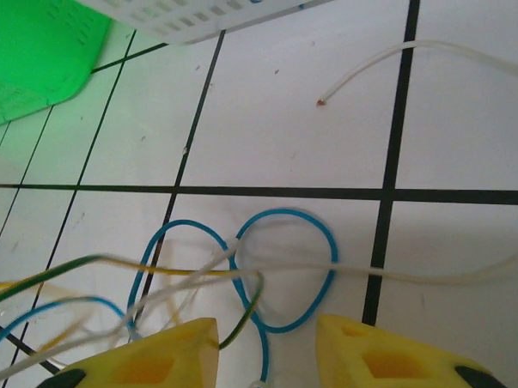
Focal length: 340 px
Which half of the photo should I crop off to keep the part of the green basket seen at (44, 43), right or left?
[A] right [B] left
A
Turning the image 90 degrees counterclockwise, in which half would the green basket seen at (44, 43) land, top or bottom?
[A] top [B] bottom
B
